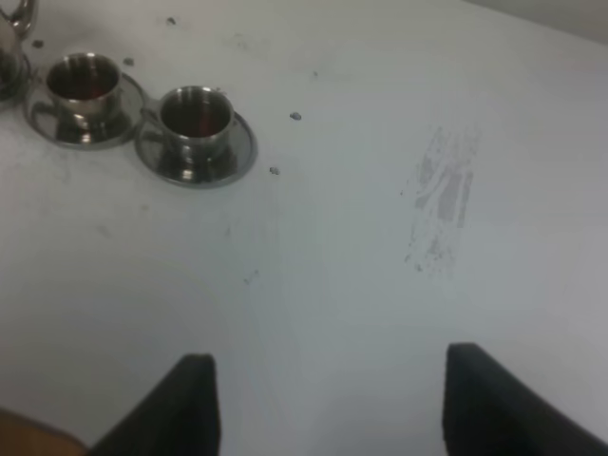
### How far off is the spot at pixel (23, 413) from the spot at pixel (315, 108)? In inches, please.
~13.2 in

### How far off is the spot at pixel (186, 70) from the spot at pixel (92, 417)? In inches, please.
~12.5 in

### How far off is the spot at pixel (88, 437) from the spot at pixel (251, 365)? In inches, please.
~4.0 in

### In this picture, how far from the camera is the spot at pixel (315, 108)? In inches, please.
~20.7 in

